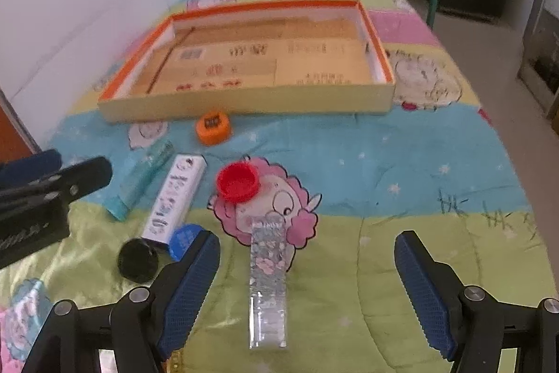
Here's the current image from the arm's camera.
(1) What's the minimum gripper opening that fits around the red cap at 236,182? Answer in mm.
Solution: 32 mm
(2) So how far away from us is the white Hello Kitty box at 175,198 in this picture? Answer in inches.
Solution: 7.6 in
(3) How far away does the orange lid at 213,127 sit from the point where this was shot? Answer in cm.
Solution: 23.8 cm
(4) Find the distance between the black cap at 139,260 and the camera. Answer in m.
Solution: 0.162 m
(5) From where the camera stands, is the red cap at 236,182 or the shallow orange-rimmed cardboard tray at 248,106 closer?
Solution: the red cap
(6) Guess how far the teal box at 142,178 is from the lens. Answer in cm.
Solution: 21.2 cm
